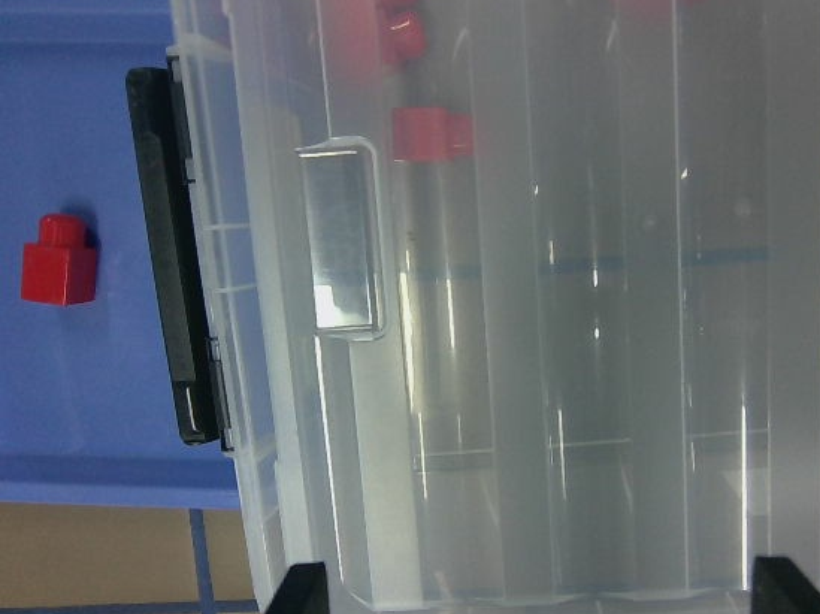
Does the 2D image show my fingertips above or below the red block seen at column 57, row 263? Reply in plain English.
The fingertips appear below the red block seen at column 57, row 263 in the 2D image.
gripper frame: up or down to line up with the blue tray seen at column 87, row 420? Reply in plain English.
In the tool frame, pointing straight at the blue tray seen at column 87, row 420 requires the gripper to move down.
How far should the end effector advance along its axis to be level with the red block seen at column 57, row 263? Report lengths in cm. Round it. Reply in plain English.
The along-axis distance from the fingertips to the red block seen at column 57, row 263 works out to 29 centimetres.
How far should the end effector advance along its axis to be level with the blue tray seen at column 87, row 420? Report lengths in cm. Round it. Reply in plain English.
The along-axis distance from the fingertips to the blue tray works out to 32 centimetres.
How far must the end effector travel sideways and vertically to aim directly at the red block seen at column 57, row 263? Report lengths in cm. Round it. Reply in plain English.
The planar move that aligns the end effector with the red block seen at column 57, row 263 is 29 centimetres left and 6 centimetres up.
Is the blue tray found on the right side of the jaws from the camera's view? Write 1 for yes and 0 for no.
0
